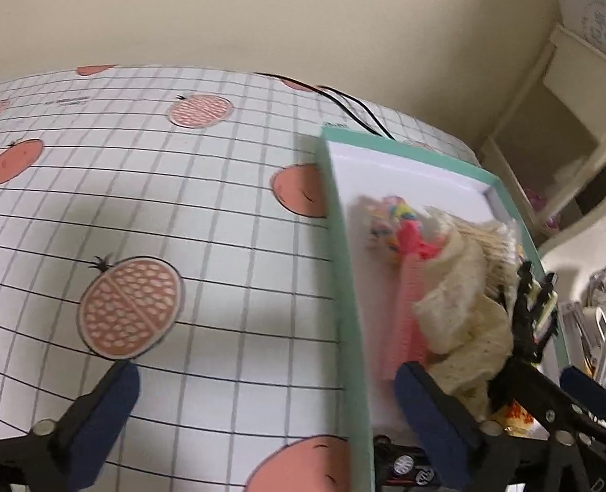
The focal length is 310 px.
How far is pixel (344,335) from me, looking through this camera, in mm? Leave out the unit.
178
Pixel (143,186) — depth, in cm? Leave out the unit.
21.0
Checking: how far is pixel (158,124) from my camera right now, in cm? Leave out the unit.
25.5
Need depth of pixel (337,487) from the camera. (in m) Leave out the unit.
0.131
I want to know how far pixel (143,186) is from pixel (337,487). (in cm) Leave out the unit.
24.3
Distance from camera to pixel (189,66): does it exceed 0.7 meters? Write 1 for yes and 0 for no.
0
